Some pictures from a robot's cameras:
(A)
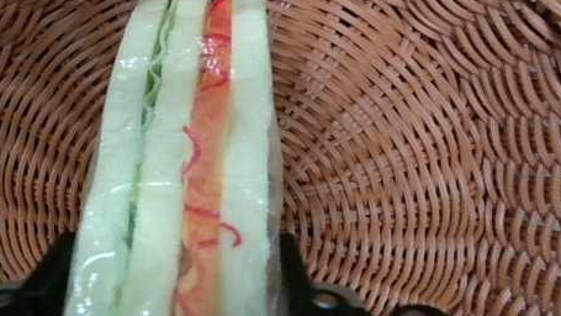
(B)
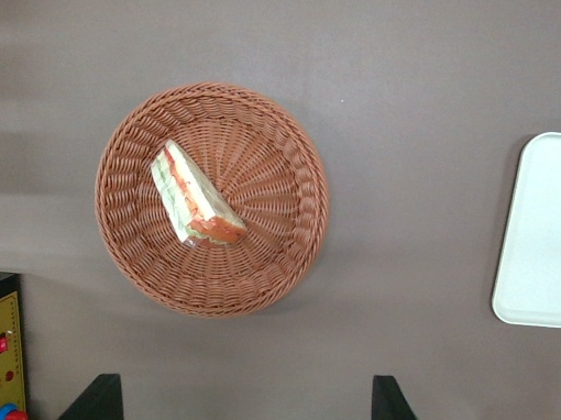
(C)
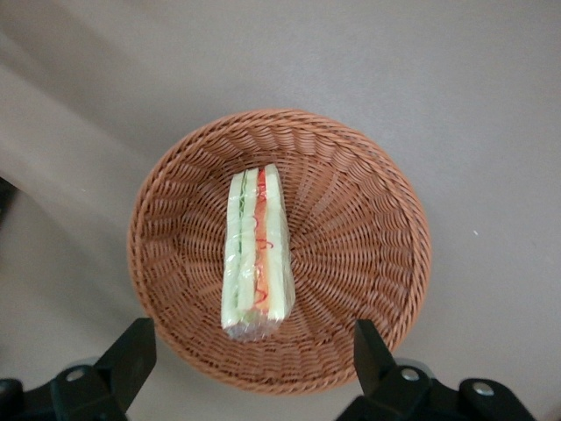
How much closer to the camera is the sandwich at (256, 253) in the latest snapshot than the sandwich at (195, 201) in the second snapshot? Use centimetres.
19.4 centimeters

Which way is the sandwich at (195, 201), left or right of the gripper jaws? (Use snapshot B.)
left

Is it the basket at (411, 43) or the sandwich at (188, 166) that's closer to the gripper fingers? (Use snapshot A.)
the sandwich

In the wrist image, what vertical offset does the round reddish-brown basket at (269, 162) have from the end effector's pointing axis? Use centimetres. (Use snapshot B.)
9.4 centimeters up

